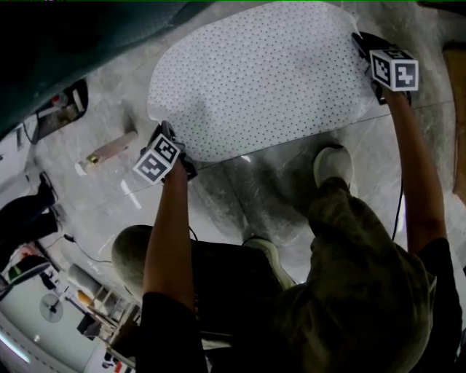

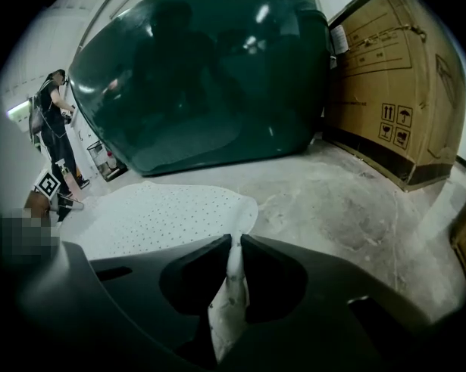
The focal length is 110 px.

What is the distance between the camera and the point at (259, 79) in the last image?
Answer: About 19.6 centimetres
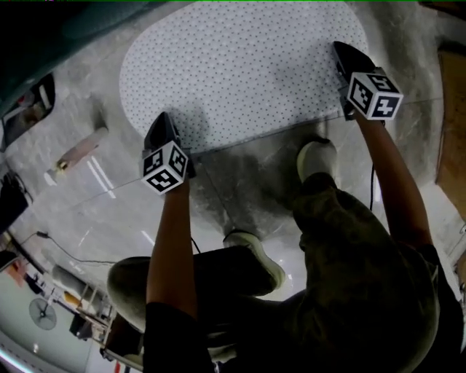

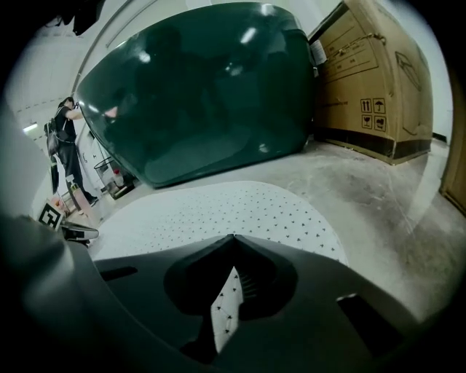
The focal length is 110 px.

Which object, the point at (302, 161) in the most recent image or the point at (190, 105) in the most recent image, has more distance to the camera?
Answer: The point at (302, 161) in the most recent image
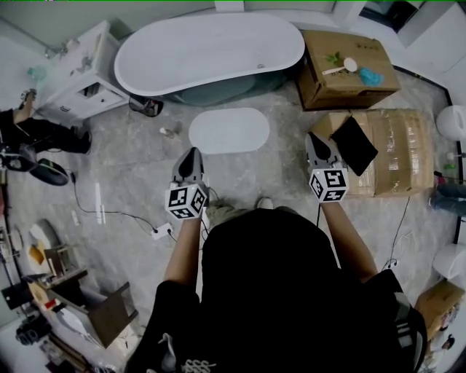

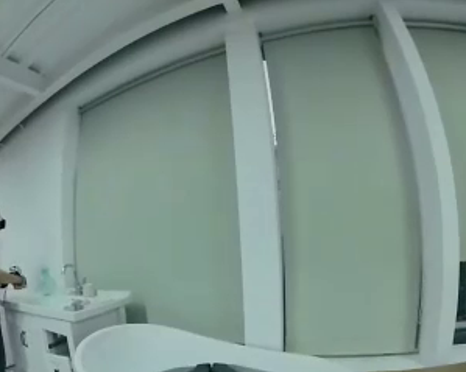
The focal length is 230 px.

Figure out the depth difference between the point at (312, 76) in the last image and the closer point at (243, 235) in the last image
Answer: About 22.1 centimetres
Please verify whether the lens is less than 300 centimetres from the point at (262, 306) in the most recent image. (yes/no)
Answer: Yes
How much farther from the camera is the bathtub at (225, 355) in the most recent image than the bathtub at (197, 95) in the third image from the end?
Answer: 80.4 centimetres
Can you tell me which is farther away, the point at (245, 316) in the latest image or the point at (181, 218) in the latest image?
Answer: The point at (181, 218) in the latest image
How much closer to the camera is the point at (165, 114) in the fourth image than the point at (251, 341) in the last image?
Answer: 86.7 centimetres
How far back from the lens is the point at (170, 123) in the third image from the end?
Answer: About 28.0 centimetres
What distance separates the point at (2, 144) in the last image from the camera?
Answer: About 245.8 centimetres
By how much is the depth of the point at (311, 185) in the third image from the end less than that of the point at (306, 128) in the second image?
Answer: 8.4 centimetres
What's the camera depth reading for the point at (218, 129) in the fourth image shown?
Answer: About 30.4 centimetres
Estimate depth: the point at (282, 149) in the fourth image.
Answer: About 36.4 centimetres
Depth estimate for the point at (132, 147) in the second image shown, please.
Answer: About 32.1 centimetres
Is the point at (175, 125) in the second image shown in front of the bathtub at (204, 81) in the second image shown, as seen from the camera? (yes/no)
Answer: No
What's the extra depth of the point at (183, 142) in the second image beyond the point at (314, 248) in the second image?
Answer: About 19.2 centimetres
